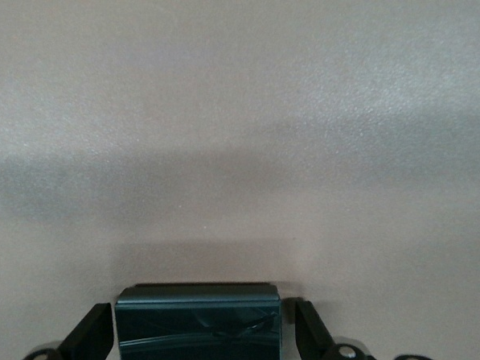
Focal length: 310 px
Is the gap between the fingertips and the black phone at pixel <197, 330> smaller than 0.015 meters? no
